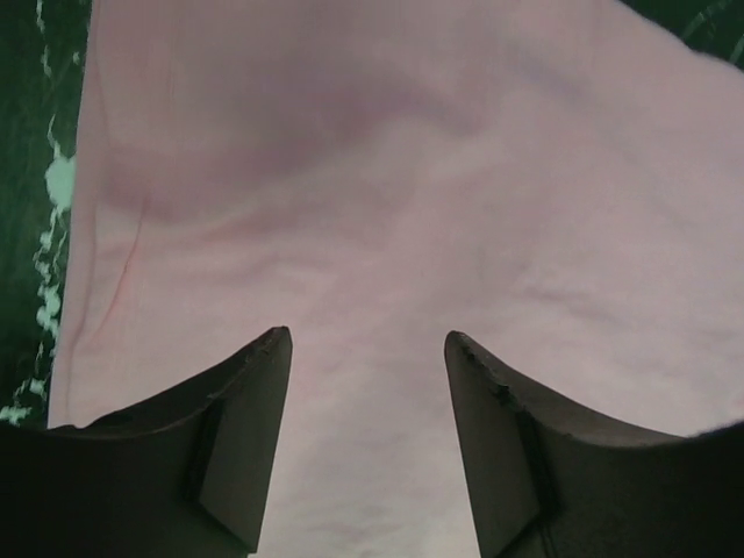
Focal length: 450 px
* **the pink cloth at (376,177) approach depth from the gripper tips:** 7 centimeters.
